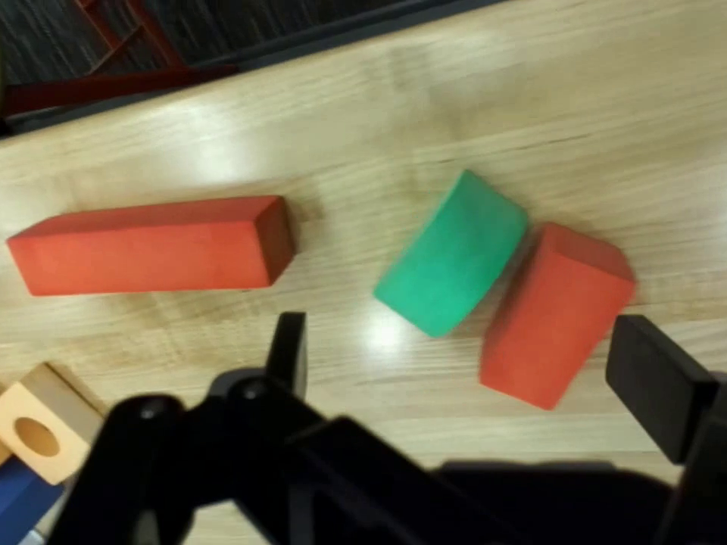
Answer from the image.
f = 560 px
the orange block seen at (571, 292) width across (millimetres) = 44
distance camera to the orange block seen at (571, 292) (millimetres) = 231
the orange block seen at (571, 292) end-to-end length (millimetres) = 81
